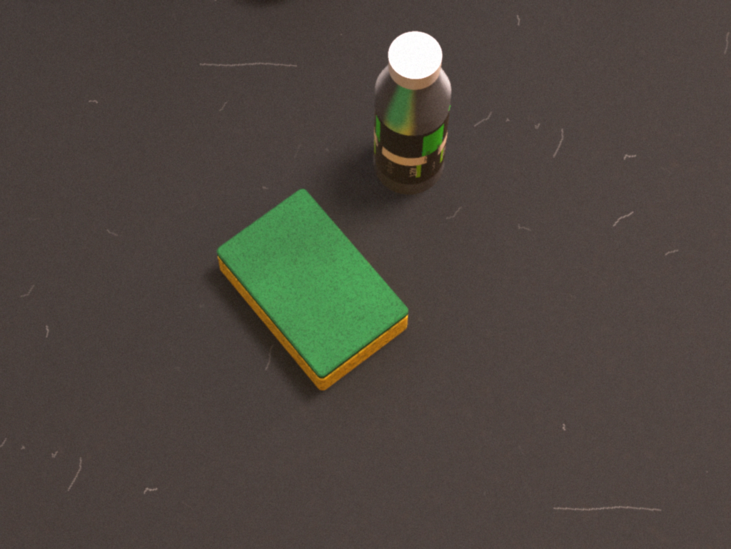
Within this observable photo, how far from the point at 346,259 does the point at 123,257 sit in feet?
0.469

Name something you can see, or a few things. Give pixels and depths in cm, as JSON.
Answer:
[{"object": "bottle", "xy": [411, 115], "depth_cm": 100.6}]

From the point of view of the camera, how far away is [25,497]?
1.026 metres

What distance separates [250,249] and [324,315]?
6.2cm

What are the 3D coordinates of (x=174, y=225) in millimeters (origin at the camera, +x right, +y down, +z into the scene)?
(-120, -31, 1092)

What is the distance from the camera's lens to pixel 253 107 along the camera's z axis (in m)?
1.124

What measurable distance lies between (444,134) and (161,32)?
21.8cm

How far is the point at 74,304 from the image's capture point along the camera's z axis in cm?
107.2

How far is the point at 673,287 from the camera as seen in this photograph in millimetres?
1078

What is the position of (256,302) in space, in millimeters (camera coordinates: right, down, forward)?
(-65, 16, 1045)

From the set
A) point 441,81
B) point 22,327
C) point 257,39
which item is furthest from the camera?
point 257,39

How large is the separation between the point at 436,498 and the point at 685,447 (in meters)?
0.152

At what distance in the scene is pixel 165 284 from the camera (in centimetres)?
107.7

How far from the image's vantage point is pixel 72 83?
1130 mm

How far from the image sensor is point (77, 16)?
1.148 metres

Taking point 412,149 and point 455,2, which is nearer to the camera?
point 412,149

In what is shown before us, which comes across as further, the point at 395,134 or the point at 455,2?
the point at 455,2

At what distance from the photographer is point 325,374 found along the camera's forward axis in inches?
40.39
